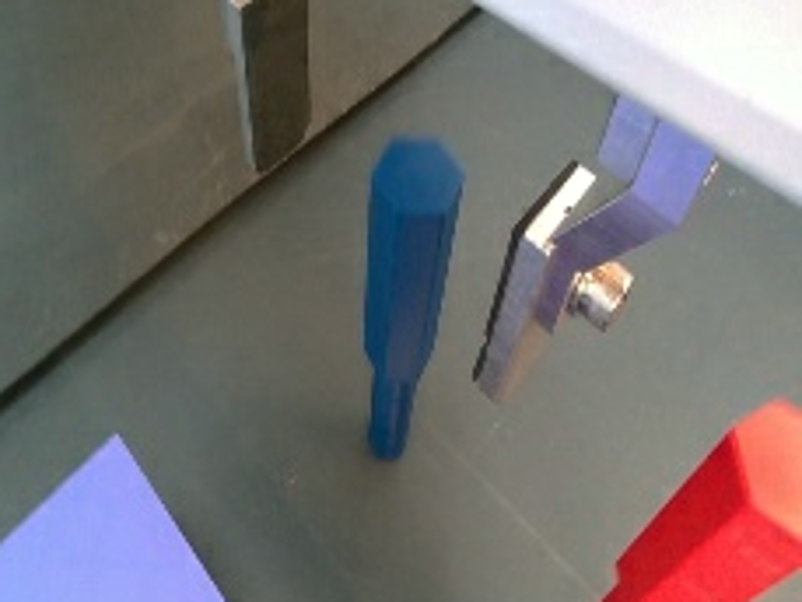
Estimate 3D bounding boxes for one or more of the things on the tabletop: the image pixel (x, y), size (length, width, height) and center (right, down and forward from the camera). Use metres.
- blue plastic peg: [415, 190]; [0.021, 0.019, 0.100]; [-0.001, 0.014, 0.173] m

